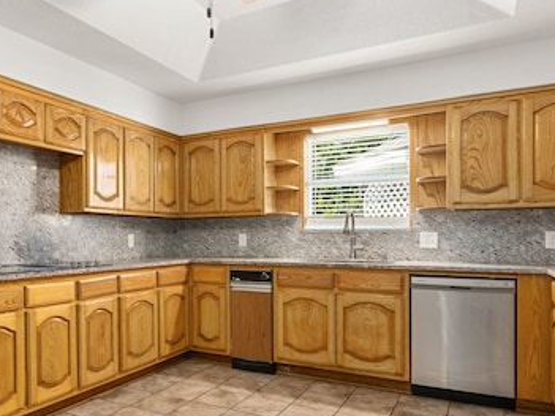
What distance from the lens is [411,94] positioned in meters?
4.17

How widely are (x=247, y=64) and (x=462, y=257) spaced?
90.7 inches

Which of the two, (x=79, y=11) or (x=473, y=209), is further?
(x=473, y=209)

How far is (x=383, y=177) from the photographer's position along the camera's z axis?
4.47 meters

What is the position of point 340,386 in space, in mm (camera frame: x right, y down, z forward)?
(459, 1353, 3731)

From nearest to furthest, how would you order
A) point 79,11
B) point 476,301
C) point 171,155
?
1. point 79,11
2. point 476,301
3. point 171,155

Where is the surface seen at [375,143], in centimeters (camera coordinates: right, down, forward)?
(82, -55, 455)

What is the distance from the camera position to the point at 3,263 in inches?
126

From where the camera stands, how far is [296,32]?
3.81m

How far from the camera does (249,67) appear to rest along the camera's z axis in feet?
13.6

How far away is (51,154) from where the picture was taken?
3.67 metres

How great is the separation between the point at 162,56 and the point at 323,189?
1.89 meters

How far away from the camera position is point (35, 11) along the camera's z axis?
2.83 metres

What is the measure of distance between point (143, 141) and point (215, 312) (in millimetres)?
1690

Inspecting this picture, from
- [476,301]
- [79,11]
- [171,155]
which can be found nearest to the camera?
[79,11]

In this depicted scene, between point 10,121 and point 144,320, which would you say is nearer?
point 10,121

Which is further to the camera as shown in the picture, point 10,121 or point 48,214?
point 48,214

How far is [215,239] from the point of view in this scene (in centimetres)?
501

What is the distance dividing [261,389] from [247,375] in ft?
1.31

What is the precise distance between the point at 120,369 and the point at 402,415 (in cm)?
194

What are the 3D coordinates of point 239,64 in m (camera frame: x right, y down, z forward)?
(-0.34, -1.18, 4.14)

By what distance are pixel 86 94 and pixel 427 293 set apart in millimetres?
2926

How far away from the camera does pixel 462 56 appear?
4.04 m
